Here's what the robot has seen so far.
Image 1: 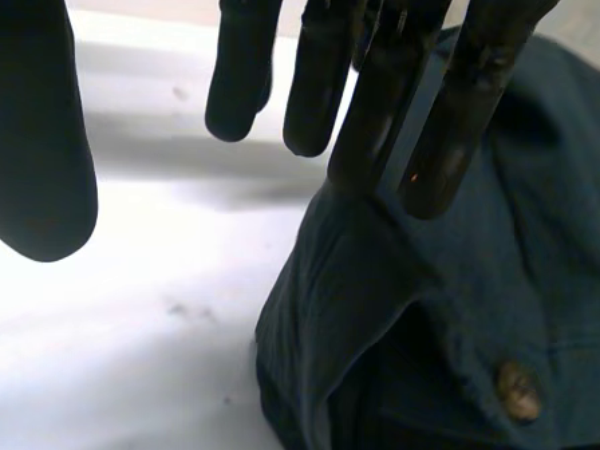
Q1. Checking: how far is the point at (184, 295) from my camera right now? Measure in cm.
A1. 38.7

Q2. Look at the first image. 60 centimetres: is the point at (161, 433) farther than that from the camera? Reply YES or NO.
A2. NO

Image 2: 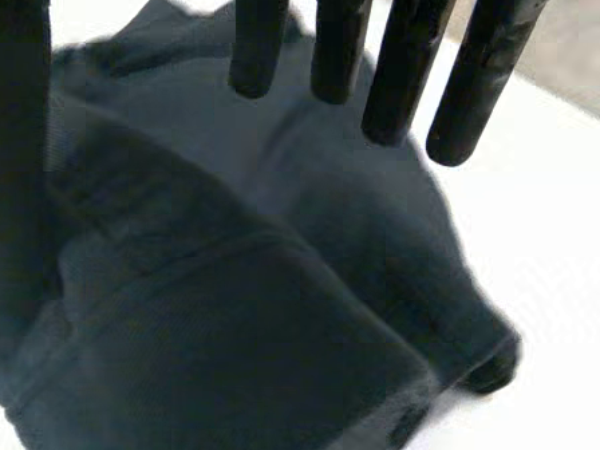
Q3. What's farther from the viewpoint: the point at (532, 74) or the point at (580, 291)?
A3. point at (532, 74)

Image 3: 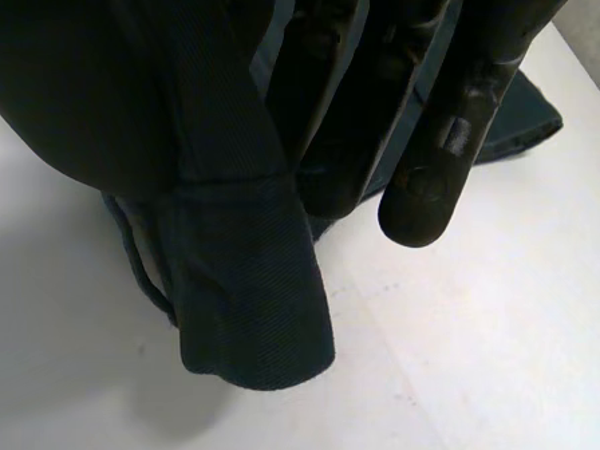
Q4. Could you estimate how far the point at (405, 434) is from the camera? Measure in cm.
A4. 21.1

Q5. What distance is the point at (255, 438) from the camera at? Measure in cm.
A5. 17.4

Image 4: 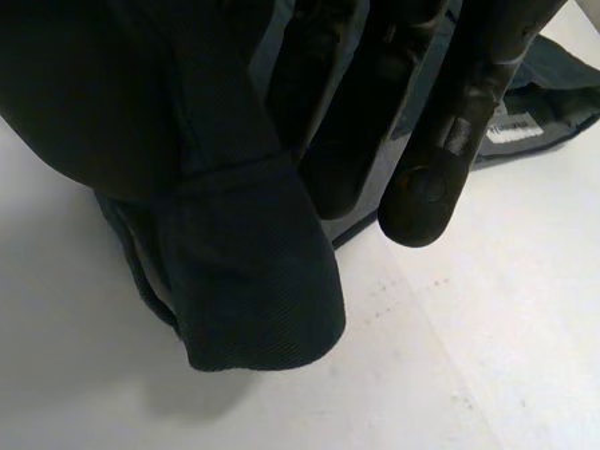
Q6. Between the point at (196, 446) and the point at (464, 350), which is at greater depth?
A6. point at (464, 350)

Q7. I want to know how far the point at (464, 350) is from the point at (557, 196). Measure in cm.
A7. 16.3

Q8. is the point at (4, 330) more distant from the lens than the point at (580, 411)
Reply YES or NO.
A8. NO

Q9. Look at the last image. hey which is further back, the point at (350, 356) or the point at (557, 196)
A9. point at (557, 196)

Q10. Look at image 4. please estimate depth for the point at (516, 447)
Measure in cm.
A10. 21.1

